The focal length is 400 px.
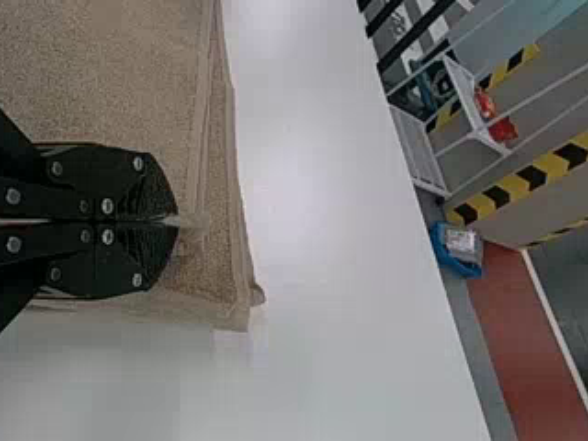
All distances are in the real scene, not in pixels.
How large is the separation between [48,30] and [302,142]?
209 millimetres

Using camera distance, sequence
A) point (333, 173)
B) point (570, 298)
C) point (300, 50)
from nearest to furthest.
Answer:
point (333, 173) < point (300, 50) < point (570, 298)

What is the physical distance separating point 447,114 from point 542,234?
3.101ft

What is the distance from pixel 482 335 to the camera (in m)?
1.897

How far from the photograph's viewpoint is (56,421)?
0.574 ft

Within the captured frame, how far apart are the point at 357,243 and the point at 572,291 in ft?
10.921

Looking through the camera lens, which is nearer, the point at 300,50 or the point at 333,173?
the point at 333,173

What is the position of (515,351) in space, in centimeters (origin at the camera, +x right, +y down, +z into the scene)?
(114.8, 68.2, 201.0)

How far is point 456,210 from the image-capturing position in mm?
2171

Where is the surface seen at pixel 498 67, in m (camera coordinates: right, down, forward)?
(1.129, -0.846, 2.134)

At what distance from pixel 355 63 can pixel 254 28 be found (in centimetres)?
15.9

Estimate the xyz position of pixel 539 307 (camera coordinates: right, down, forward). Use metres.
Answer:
(1.542, 0.549, 2.430)

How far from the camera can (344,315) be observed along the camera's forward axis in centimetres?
30.1

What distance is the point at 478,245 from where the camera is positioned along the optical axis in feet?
6.478

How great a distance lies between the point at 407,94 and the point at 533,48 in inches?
32.07

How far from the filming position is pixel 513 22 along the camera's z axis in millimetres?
2086

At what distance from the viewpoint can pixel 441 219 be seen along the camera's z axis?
2.195 meters

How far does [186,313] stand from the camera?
0.729ft

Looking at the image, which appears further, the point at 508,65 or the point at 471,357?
the point at 508,65

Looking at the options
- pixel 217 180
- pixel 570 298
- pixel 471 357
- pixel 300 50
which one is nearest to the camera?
pixel 217 180

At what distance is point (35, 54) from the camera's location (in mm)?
256

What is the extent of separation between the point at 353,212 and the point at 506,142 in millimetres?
1910
